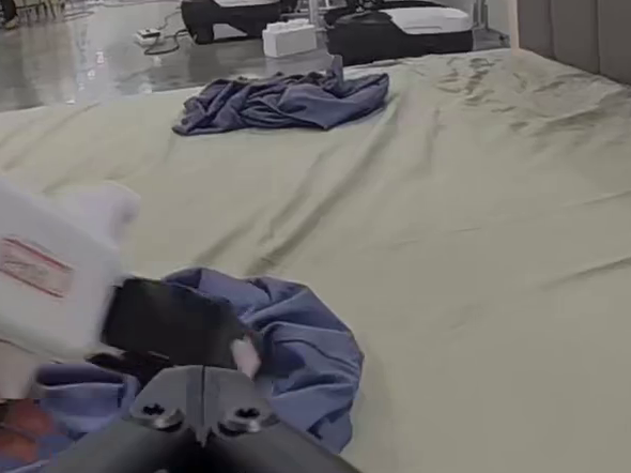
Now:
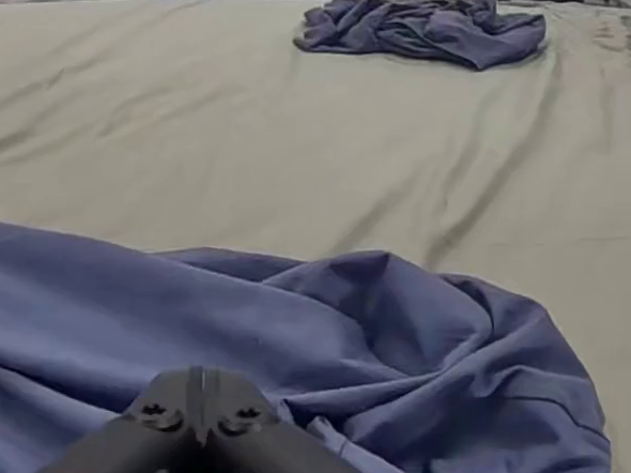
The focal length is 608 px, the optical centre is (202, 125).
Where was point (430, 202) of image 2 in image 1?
[258, 235]
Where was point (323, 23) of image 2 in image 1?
[196, 109]
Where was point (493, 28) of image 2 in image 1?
[342, 92]
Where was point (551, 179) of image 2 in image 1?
[365, 206]
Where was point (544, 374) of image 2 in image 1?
[300, 326]
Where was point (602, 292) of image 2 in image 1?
[390, 281]
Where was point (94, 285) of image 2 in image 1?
hidden
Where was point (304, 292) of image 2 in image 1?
hidden
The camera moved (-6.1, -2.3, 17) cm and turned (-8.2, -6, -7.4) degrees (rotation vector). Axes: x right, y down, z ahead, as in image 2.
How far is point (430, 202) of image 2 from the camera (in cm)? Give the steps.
Match in image 1: (258, 235)
Lens distortion: too large to triangulate
Estimated depth ≈ 45.1 cm
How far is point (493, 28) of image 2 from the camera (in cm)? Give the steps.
Match in image 1: (342, 92)
Lens distortion: too large to triangulate
Estimated depth ≈ 79.7 cm
